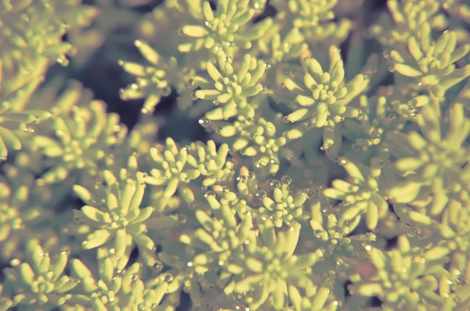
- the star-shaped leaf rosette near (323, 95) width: 24 mm.
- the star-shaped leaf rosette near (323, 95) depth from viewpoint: 220 mm.
